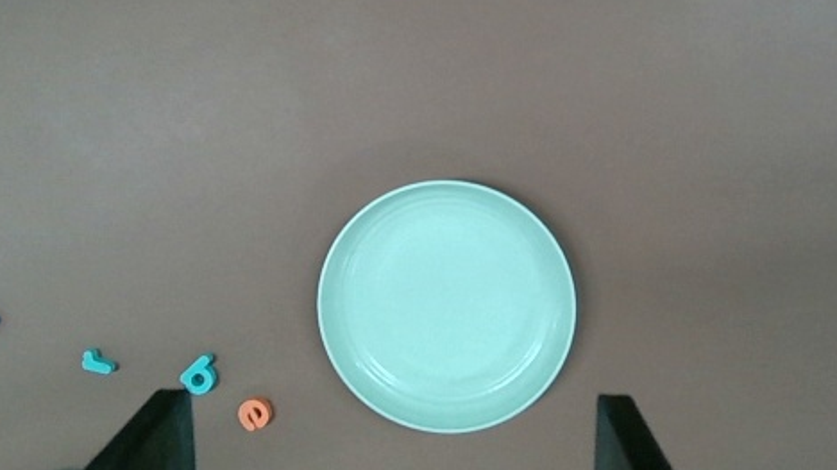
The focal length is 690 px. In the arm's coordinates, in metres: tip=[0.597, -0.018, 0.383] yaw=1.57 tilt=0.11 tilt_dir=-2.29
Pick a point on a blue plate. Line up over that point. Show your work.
Blue plate: pixel (448, 299)
Spot straight below the gripper: (470, 214)
Gap right in the picture ≈ -0.019 m
Gap up in the picture ≈ -0.068 m
Picture right, in the arm's axes = (cos(yaw), sin(yaw)) = (cos(1.57), sin(1.57)) = (0.001, 1.000)
Picture up, in the arm's axes = (-sin(yaw), cos(yaw)) = (-1.000, 0.001)
Move = gap right × picture right + gap up × picture up = -0.019 × (0.001, 1.000) + (-0.068) × (-1.000, 0.001) = (0.068, -0.019) m
New position = tip + move = (0.597, -0.018) + (0.068, -0.019) = (0.665, -0.037) m
Distance to move = √(0.068² + (-0.019)²) = 0.071 m
Lined up before moving (within 0.02 m)? 0.071 ≥ 0.02, so no
